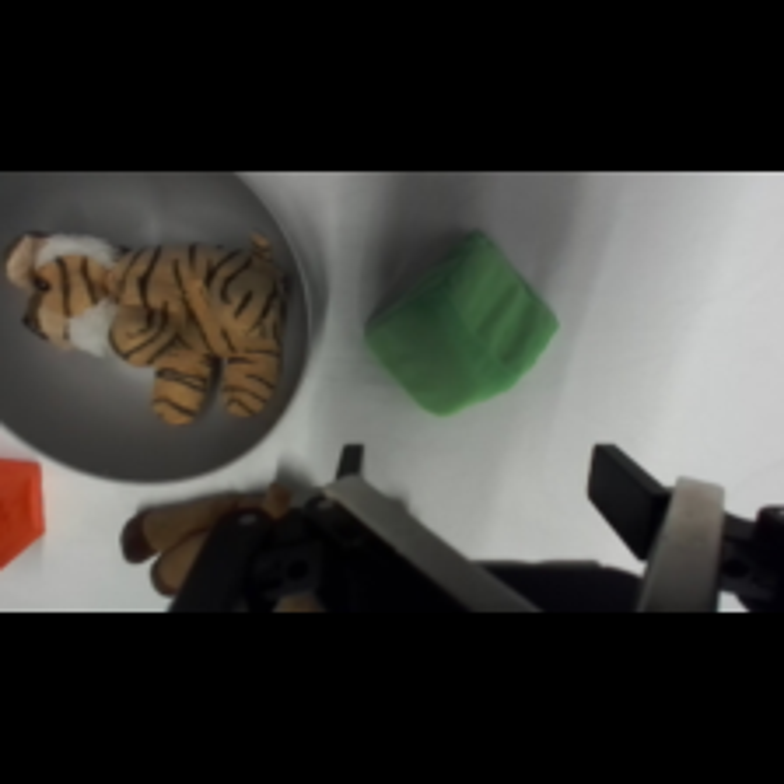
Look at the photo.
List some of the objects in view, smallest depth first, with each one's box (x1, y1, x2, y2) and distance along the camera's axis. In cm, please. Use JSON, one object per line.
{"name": "tiger plush toy", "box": [7, 234, 287, 424], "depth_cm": 20.0}
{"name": "green cube", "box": [368, 231, 560, 416], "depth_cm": 22.5}
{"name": "gray bowl", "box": [0, 172, 308, 483], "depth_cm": 23.7}
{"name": "red block", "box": [0, 462, 46, 567], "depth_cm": 27.1}
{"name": "brown plush toy", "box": [119, 483, 322, 612], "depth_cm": 27.4}

